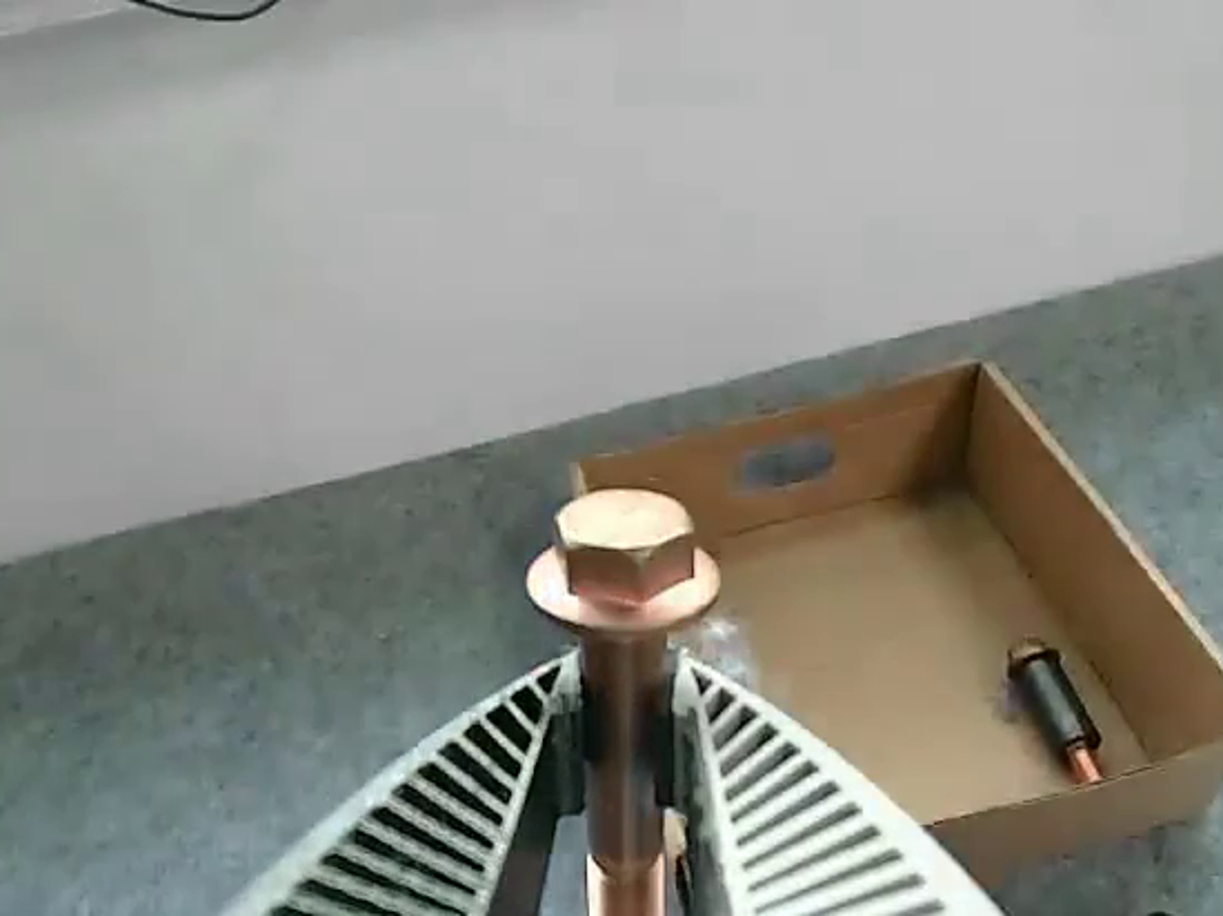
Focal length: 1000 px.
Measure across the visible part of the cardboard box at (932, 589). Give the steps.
Real span: about 20.6 cm
Opposite edges: (776, 416), (1147, 827)
Span in pixels = sqrt((1147 - 776)^2 + (827 - 416)^2) = 554 px
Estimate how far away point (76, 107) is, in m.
0.39
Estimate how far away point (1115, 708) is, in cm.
37.7
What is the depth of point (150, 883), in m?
0.39
